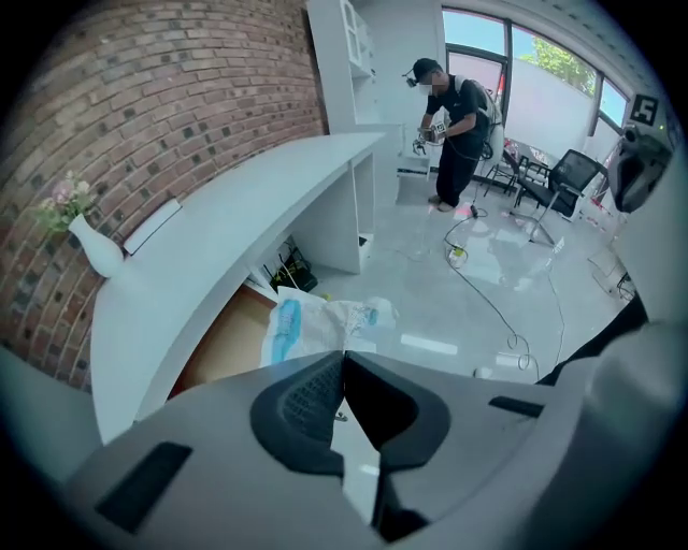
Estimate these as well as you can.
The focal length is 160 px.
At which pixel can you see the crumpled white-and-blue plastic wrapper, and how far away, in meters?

(317, 321), 0.131 m

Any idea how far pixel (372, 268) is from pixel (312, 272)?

0.464 m

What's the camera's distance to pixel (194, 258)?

0.227 m

